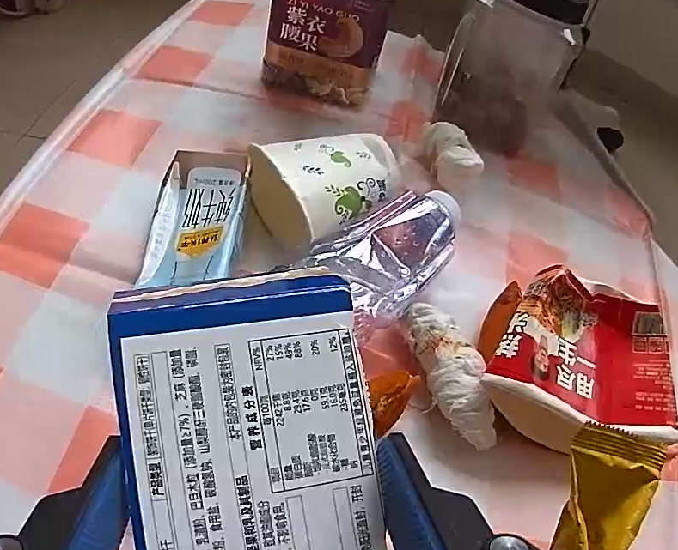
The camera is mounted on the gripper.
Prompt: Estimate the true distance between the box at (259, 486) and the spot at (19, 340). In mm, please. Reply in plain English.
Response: The actual distance between the box at (259, 486) and the spot at (19, 340) is close to 225 mm.

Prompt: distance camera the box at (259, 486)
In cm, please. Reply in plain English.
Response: From the viewpoint of this photo, the box at (259, 486) is 10.5 cm away.

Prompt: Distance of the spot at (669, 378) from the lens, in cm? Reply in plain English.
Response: The range from the camera to the spot at (669, 378) is 28.4 cm.

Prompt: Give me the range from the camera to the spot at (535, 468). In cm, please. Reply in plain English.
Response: The camera is separated from the spot at (535, 468) by 28.5 cm.

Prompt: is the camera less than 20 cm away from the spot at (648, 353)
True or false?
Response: False.

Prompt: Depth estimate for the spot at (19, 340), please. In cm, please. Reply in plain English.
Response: The depth of the spot at (19, 340) is 25.8 cm.

